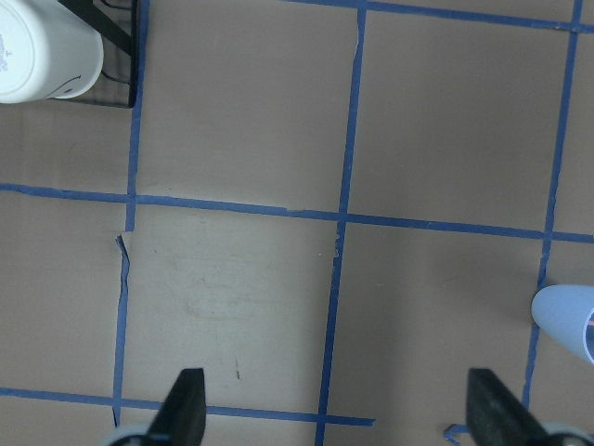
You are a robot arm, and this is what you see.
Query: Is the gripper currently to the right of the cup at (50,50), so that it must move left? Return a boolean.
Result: True
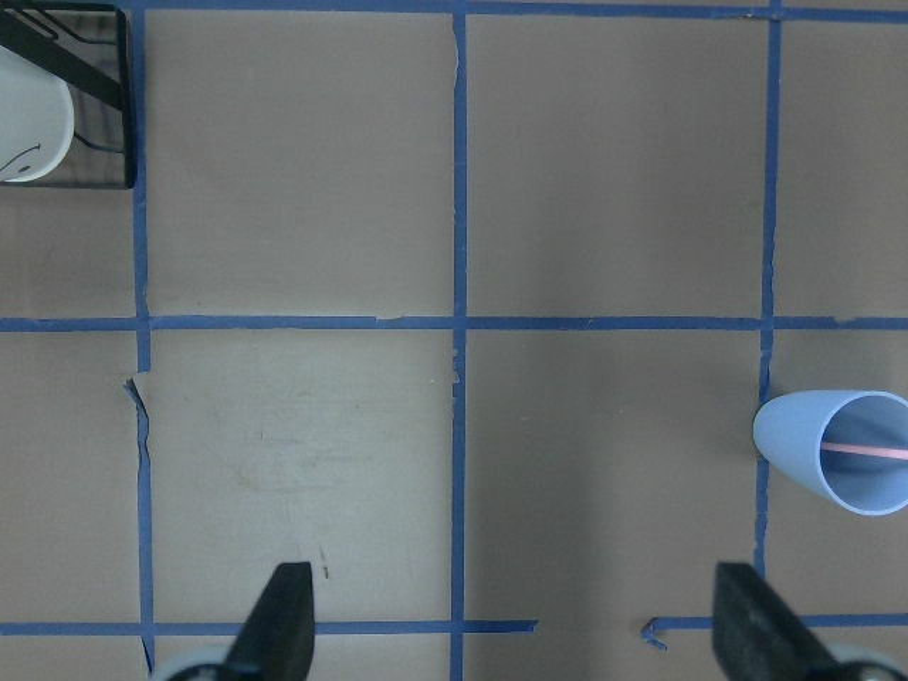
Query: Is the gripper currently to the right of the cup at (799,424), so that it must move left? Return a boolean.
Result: False
